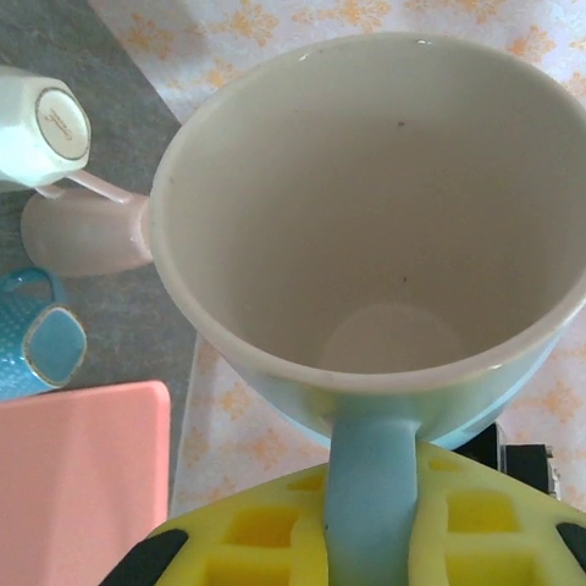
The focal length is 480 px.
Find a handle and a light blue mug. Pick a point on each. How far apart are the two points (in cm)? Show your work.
Handle: pixel (370, 487), depth: about 6.8 cm
Light blue mug: pixel (34, 341), depth: about 29.6 cm
Offset in the image plane: about 20.7 cm
Depth offset = 29.6 - 6.8 = 22.8 cm
Distance = sqrt(offset in the image plane^2 + depth offset^2) = sqrt(20.7^2 + 22.8^2) = 30.8 cm
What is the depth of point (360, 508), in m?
0.066
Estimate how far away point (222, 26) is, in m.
0.531
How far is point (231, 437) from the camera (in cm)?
73.6
